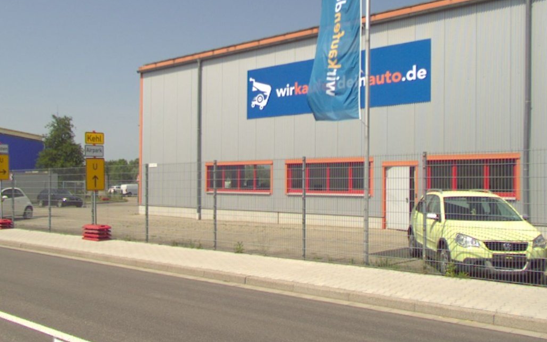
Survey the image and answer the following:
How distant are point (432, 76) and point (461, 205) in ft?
32.7

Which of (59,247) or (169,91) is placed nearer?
(59,247)

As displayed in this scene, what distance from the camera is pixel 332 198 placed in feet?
66.2

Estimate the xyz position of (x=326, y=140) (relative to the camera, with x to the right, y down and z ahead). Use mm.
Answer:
(1993, -1148, 20450)

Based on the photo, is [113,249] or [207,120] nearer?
[113,249]

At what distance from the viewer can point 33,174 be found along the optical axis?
60751 mm

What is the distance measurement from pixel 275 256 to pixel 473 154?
8350mm

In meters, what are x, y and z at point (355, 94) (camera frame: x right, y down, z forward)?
(1.60, -1.48, 10.65)

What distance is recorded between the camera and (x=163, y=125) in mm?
26229

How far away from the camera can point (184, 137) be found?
25.3 m

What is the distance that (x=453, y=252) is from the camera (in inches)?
365

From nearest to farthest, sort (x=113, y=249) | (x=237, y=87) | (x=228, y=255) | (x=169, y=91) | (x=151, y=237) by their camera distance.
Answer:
(x=228, y=255)
(x=113, y=249)
(x=151, y=237)
(x=237, y=87)
(x=169, y=91)

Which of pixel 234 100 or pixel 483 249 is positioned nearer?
pixel 483 249

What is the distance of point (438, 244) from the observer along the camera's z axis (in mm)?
10097

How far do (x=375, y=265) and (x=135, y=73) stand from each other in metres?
19.9

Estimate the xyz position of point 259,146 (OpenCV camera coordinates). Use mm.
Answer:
(-628, -1010, 22427)

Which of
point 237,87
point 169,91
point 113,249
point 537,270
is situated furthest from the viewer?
point 169,91

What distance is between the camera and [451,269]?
9.00 meters

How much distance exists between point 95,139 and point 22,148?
176 feet

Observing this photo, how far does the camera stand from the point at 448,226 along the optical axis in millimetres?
9424

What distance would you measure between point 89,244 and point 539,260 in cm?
1058

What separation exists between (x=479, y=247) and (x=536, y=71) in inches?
365

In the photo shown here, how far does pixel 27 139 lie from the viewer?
70.0m
